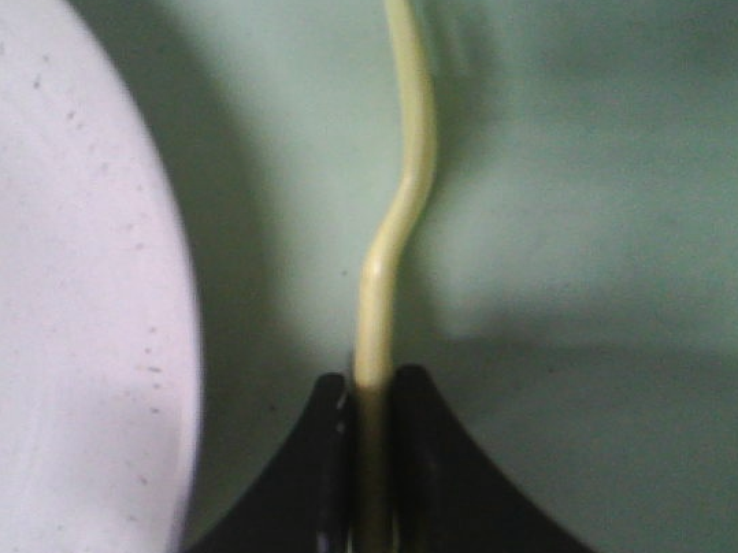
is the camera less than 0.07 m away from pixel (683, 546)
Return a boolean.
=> false
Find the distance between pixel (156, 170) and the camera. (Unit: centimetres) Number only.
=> 12.9
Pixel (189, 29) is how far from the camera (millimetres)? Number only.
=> 133
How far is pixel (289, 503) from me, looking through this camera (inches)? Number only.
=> 3.0
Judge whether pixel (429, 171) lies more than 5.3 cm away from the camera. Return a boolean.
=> true
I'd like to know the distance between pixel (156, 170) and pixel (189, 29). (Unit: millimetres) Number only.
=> 30
